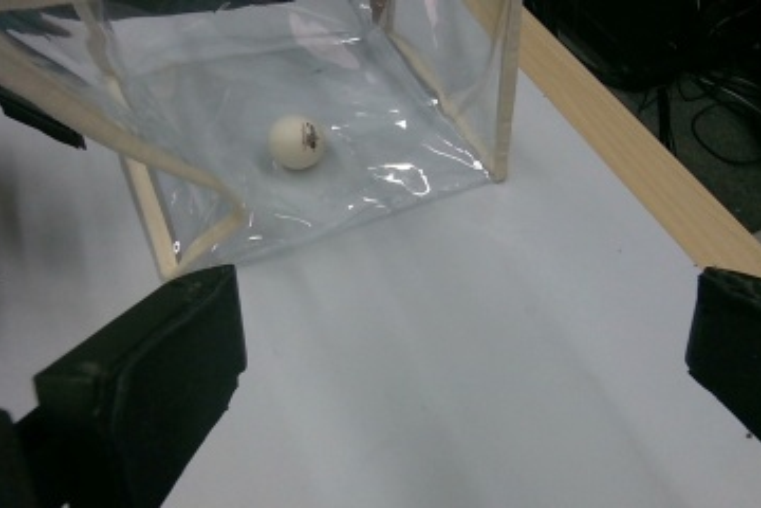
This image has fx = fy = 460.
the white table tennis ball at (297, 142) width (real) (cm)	3.8
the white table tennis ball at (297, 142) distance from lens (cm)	32.5
